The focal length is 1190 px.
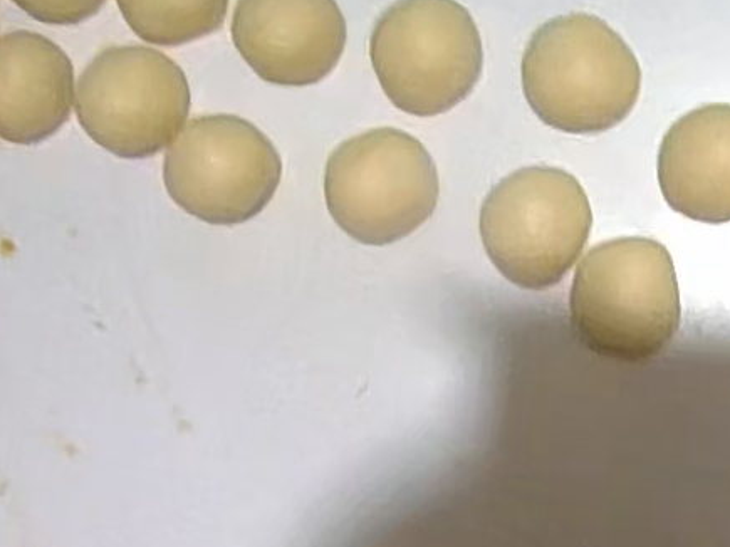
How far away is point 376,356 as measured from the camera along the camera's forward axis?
501mm

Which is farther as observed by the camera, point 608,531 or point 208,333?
point 208,333

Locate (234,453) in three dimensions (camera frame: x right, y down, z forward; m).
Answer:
(-0.053, 0.075, 0.515)

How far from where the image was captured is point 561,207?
0.461 m

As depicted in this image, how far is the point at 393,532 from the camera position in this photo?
1.641 feet

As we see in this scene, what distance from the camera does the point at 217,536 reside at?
1.695 feet

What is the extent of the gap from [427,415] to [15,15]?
0.803ft

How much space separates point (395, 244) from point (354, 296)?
0.029 m

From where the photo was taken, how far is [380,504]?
1.643 feet

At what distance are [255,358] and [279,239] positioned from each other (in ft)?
0.168

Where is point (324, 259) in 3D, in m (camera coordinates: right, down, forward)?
(-0.015, -0.006, 0.503)

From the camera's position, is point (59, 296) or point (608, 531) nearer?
point (608, 531)

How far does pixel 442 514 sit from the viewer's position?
49.5 cm

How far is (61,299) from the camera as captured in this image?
0.533 metres

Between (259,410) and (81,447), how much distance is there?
0.080 metres

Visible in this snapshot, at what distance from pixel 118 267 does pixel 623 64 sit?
0.756 feet

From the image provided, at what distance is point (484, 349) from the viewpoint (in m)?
0.490

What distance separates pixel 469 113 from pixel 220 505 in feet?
0.639

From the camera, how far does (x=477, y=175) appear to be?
494 mm

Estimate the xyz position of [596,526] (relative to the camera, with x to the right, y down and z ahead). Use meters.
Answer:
(0.093, 0.101, 0.472)
